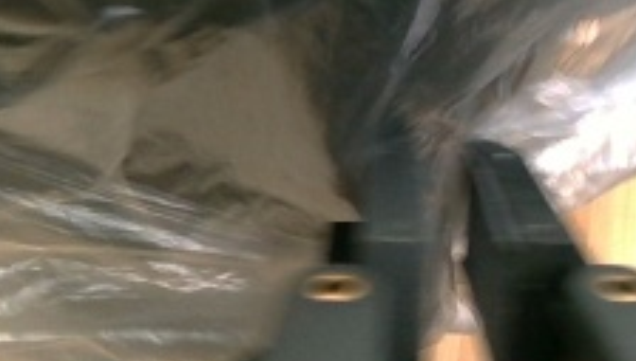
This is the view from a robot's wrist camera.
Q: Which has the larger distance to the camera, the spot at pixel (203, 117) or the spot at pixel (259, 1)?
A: the spot at pixel (203, 117)
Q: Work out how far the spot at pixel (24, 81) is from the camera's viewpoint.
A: approximately 11.2 centimeters
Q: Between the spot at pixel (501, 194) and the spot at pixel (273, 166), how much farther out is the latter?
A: approximately 3.3 centimeters
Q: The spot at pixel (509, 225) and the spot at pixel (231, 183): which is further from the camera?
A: the spot at pixel (231, 183)
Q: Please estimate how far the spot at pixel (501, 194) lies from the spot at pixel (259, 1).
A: approximately 4.7 centimeters
